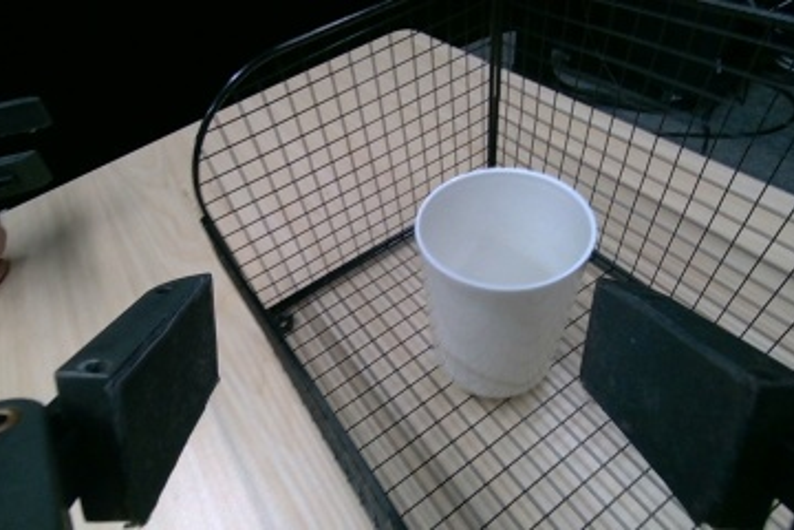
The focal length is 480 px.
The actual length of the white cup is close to 112 millimetres.
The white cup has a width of 65 millimetres.
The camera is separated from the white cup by 244 millimetres.
